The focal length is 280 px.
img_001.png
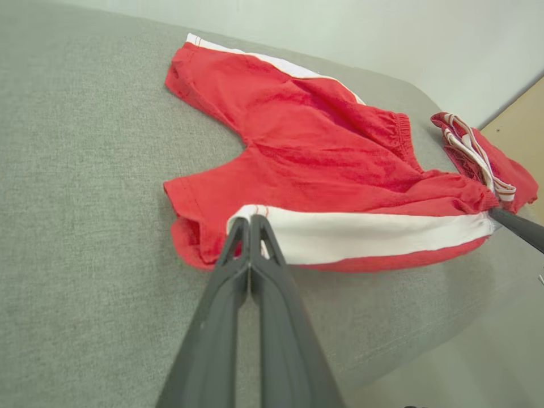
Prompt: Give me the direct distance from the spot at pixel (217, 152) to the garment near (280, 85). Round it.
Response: 5 inches

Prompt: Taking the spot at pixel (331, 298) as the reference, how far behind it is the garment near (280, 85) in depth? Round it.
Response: 4 inches

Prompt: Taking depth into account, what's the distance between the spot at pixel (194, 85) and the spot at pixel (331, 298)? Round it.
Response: 9 inches

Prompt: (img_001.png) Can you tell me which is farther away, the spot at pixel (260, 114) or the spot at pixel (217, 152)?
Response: The spot at pixel (260, 114)

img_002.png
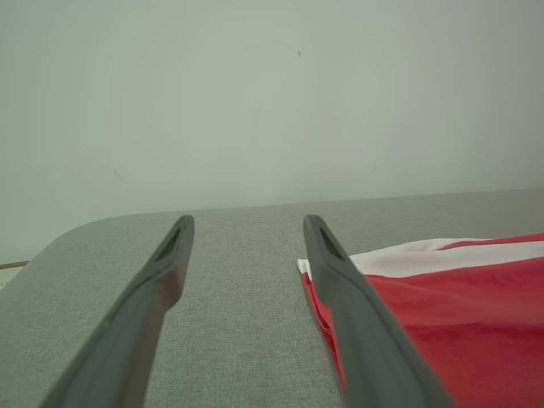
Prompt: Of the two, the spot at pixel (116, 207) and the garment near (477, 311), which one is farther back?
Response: The spot at pixel (116, 207)

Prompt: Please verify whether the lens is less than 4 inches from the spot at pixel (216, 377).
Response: No

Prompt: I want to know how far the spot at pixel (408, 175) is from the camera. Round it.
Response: 25 inches

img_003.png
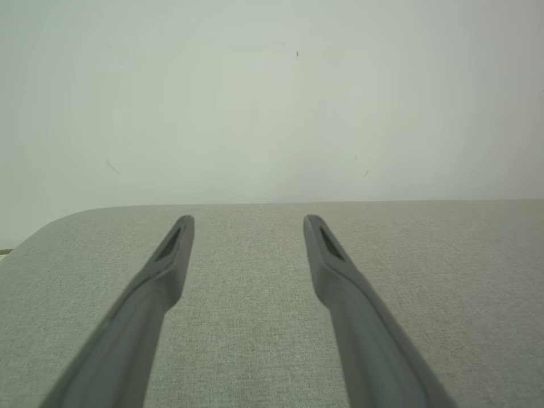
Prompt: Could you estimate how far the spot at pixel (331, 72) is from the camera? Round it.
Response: 21 inches

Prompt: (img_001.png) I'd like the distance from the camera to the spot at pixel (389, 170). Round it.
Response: 12 inches

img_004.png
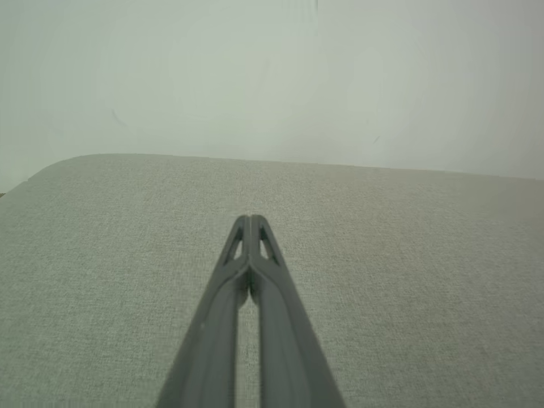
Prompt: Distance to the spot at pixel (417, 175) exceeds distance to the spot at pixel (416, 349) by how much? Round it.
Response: 10 inches

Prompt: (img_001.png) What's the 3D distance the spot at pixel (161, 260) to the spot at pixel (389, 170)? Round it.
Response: 9 inches

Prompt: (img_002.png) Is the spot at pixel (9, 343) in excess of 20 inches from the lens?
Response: No

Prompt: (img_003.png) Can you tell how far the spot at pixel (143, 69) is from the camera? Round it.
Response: 19 inches

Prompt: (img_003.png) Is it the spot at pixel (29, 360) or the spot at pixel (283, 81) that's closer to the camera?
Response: The spot at pixel (29, 360)

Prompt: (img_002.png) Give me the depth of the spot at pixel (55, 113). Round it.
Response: 19 inches

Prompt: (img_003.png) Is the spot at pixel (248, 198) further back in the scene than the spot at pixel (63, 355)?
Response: Yes

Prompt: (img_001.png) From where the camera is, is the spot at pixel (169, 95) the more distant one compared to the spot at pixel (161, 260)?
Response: Yes

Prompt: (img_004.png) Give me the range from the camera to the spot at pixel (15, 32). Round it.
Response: 17 inches

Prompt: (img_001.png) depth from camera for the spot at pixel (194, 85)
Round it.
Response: 10 inches

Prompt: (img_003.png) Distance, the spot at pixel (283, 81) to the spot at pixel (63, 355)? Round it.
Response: 20 inches

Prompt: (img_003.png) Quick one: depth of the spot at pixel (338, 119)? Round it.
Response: 23 inches

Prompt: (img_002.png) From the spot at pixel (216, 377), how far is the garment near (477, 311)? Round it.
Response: 8 inches

